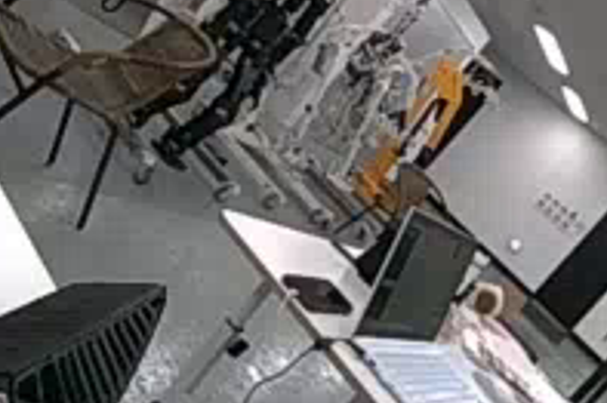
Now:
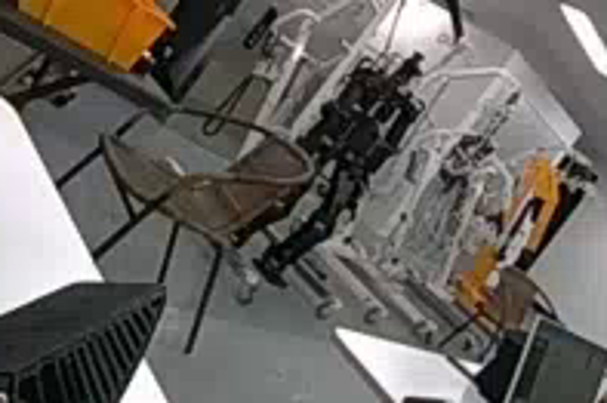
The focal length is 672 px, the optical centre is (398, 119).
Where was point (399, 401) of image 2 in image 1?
[278, 278]
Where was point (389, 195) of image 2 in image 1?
[295, 86]
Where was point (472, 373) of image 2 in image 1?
[354, 257]
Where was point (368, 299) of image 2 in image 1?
[267, 186]
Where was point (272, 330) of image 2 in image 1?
[168, 211]
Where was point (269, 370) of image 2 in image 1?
[163, 248]
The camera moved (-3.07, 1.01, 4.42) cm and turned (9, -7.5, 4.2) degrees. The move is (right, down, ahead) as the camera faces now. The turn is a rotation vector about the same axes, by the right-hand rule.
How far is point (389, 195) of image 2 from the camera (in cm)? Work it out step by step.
Same point in image 1: (295, 86)
Lens distortion: small
Corrected for the turn = (295, 86) rotated by (-9, 7.5, -4.2) degrees = (385, 196)
Parallax in x = 385 - 389 = -4 px, too small to triangulate
Estimated depth: about 528.9 cm
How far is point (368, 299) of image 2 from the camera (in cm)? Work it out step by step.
Same point in image 1: (267, 186)
Lens distortion: small
Corrected for the turn = (267, 186) rotated by (-9, 7.5, -4.2) degrees = (363, 300)
Parallax in x = 363 - 368 = -5 px, too small to triangulate
Estimated depth: about 408.3 cm
